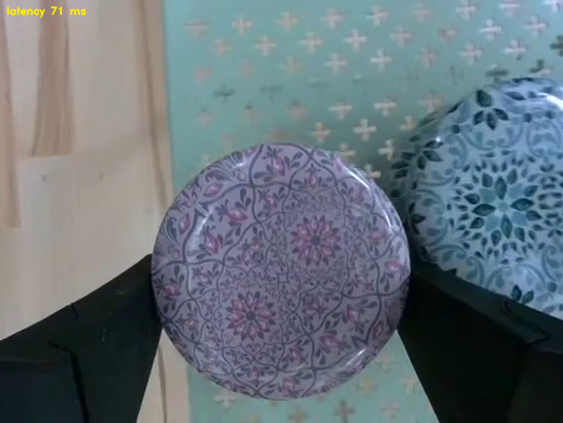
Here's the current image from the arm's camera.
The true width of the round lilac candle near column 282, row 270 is 6.0 centimeters.
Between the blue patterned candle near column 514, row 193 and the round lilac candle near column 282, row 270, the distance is 5.7 centimeters.
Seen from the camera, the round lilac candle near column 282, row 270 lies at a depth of 8.9 centimeters.
